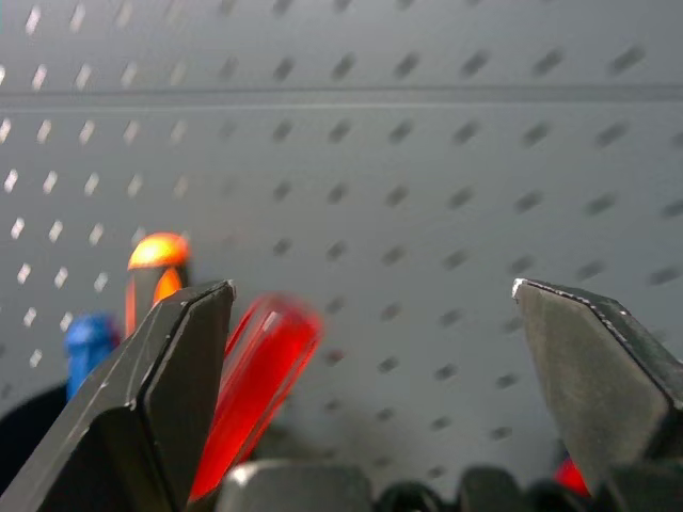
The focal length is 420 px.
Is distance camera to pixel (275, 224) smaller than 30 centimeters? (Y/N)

Y

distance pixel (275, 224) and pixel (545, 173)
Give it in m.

Best guess: 0.112 meters.

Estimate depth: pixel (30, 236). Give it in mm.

199 millimeters, roughly.

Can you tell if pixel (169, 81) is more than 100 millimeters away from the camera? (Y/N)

Y

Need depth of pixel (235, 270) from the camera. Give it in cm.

Maybe 18.8 centimeters.

